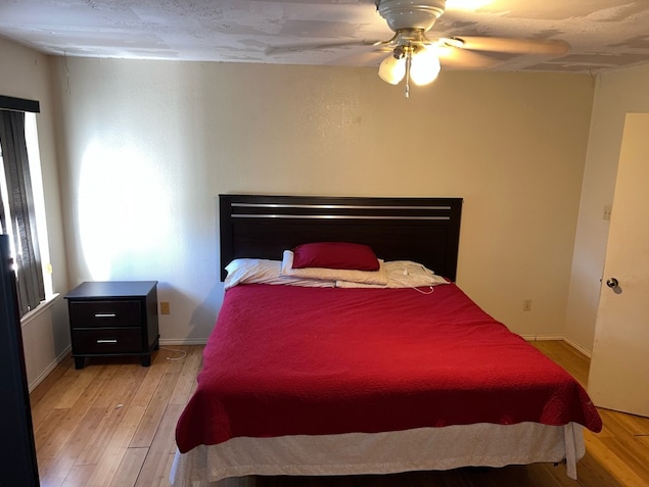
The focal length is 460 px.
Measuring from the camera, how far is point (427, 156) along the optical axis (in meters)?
3.64

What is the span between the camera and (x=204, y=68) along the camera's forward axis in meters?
3.37

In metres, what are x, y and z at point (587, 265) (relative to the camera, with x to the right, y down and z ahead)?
(2.13, 0.18, 3.76)

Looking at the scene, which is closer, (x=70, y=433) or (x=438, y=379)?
(x=438, y=379)

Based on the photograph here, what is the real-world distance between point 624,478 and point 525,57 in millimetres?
2475

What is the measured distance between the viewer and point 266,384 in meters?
2.00

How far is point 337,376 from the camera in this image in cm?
206

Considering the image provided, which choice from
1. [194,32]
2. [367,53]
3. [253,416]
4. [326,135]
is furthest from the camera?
[326,135]

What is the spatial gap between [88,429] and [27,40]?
91.5 inches

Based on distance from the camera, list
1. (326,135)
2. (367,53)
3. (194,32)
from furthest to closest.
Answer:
1. (326,135)
2. (367,53)
3. (194,32)

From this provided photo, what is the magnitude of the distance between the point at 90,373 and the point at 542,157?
3787 mm

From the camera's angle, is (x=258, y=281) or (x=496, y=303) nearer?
(x=258, y=281)

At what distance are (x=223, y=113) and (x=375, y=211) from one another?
1.37 meters

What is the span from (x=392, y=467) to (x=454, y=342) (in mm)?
691

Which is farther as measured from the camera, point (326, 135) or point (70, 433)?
point (326, 135)

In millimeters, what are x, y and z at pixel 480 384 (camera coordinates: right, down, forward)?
(695, 627, 2061)

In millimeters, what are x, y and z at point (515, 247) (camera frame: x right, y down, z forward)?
(1585, 34, 3847)

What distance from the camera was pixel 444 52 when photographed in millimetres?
2613

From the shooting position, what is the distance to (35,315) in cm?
306

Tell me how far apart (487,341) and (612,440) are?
109 centimetres

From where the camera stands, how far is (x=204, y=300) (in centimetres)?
373

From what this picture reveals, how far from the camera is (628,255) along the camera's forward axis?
281 centimetres

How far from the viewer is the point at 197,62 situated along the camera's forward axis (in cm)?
335
